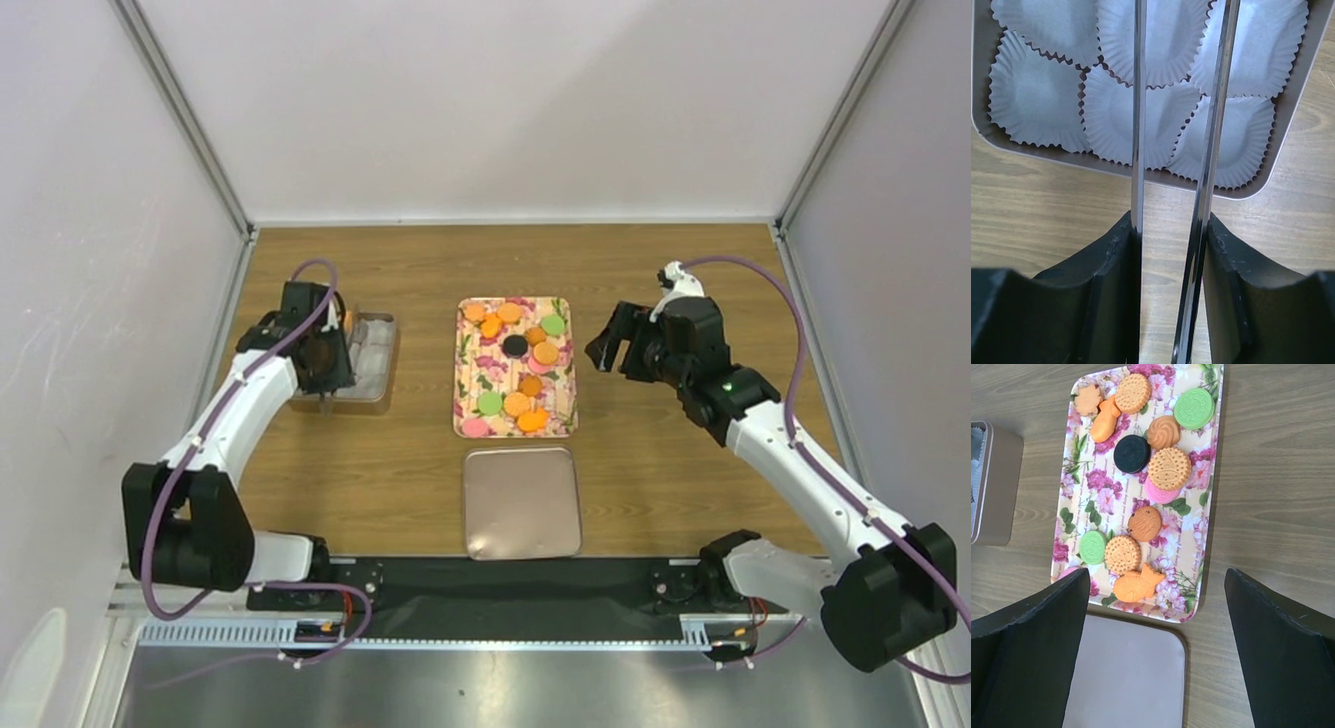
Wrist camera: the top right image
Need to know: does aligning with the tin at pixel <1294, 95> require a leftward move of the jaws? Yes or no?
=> No
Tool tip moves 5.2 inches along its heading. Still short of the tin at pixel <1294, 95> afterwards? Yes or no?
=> No
